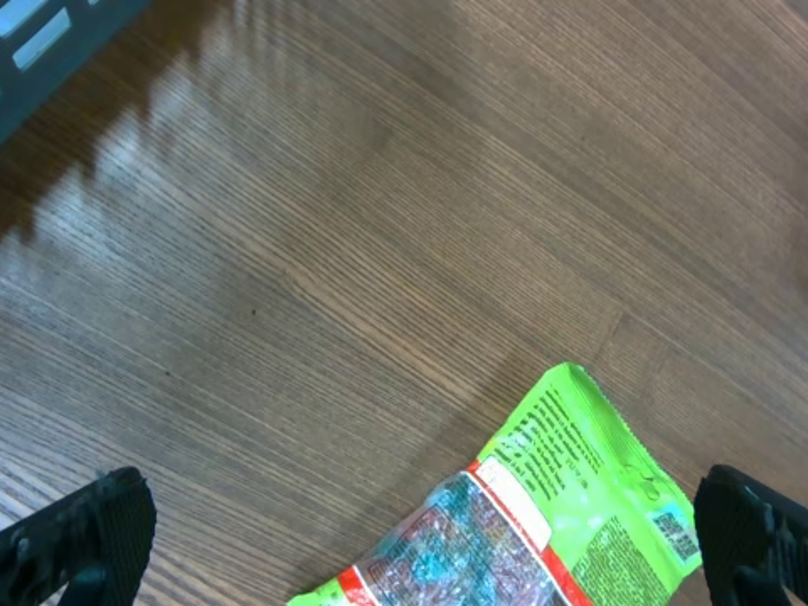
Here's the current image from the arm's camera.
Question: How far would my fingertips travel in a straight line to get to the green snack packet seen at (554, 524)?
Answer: Distance is 0.187 meters.

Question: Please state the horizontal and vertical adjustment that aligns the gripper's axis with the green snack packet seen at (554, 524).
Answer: You'd move 0.061 meters right and 0.134 meters down.

